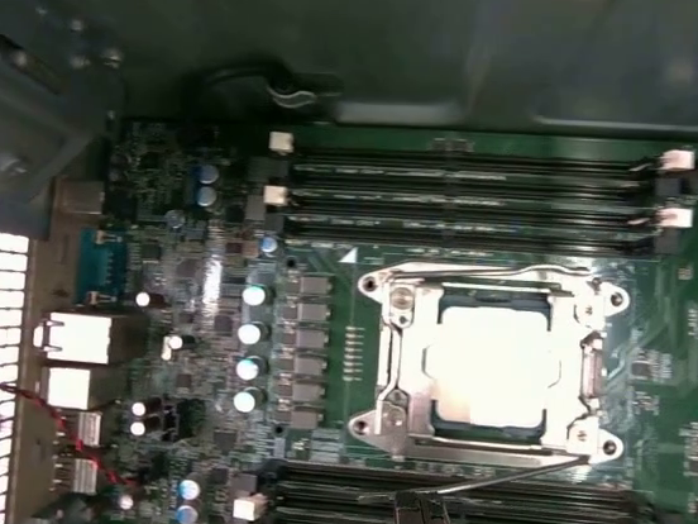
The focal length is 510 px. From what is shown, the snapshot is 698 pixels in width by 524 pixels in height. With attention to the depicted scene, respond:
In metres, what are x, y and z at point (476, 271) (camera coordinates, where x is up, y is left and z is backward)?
(-0.004, -0.049, -0.193)

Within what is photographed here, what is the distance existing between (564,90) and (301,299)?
0.119 m

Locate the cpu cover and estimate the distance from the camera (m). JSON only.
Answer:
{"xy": [393, 355], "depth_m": 0.191}

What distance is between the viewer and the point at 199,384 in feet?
0.658

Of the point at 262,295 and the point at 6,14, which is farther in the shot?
the point at 262,295

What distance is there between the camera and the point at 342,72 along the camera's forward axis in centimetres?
17.0

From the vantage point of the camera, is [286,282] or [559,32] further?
[286,282]

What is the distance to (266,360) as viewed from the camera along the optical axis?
0.199 metres

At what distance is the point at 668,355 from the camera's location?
187 millimetres

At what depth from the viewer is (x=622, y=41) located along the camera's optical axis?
0.444 feet

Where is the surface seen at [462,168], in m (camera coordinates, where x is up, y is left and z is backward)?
(0.036, -0.044, -0.198)

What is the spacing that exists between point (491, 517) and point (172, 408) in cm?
12.7

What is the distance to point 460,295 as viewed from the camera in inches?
7.54

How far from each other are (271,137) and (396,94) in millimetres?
48

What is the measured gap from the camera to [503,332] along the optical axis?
185 millimetres

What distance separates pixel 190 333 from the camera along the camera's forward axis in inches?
7.98

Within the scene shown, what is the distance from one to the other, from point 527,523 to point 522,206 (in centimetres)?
11.9
